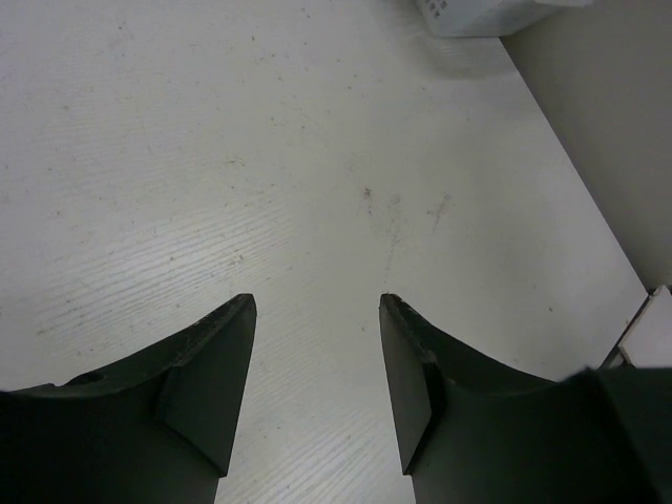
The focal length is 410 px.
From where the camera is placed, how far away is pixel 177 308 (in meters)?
0.240

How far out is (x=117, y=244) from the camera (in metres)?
0.234

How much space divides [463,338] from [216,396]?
289 millimetres

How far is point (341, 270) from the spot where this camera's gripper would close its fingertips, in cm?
16.0

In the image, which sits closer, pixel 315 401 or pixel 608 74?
pixel 315 401

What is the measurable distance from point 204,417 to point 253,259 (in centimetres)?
18.5

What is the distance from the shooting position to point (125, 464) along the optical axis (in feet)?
0.204

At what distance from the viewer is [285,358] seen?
26.4cm

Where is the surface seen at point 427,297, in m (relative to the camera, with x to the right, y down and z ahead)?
(0.084, 0.033, 0.345)

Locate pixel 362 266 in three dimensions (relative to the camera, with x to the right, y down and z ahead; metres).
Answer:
(0.027, 0.006, 0.320)

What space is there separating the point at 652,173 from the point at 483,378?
2.104ft

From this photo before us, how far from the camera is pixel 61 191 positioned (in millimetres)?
228

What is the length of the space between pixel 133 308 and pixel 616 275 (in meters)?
0.573

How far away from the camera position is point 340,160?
0.345 meters

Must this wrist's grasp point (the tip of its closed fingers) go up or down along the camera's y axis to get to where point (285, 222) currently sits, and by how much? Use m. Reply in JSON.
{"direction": "up", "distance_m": 0.043}

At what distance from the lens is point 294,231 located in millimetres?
299

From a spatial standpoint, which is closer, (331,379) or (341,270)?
(331,379)

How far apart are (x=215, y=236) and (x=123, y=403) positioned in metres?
0.215

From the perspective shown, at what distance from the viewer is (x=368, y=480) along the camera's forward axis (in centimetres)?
26.6

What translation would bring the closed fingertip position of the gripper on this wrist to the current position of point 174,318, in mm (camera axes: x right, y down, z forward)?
(-84, 19, 88)

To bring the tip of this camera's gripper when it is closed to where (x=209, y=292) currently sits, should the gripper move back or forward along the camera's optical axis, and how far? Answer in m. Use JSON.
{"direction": "forward", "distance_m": 0.103}

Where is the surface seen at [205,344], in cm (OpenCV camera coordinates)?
(-2.9, 2.0, 9.6)

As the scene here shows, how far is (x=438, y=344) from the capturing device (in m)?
0.093

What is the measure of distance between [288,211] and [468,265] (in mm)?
187

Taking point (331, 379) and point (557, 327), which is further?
point (557, 327)

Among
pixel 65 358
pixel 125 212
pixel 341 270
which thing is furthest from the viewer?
pixel 341 270

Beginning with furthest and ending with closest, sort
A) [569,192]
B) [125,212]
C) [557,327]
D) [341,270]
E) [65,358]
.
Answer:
[569,192]
[557,327]
[341,270]
[125,212]
[65,358]
